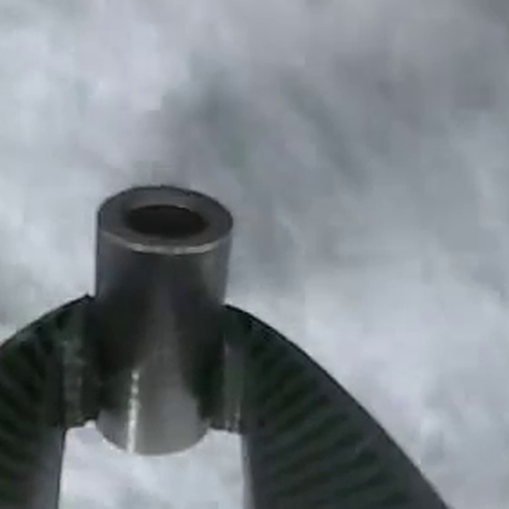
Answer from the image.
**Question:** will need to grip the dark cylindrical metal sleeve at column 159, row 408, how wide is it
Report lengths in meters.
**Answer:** 0.018 meters

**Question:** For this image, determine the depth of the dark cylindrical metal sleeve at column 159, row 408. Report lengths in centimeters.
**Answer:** 11.5 centimeters

